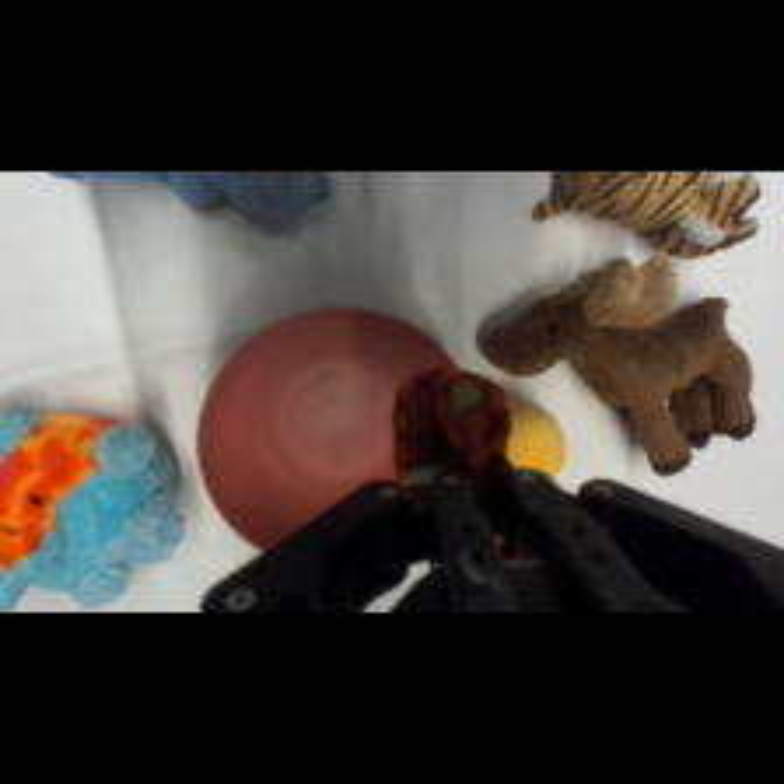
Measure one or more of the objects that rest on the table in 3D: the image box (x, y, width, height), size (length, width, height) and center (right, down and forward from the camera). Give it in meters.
brown moose plush toy: [480, 259, 276, 217], [0.229, 0.124, 0.062], [0.193, -0.024, 0.319] m

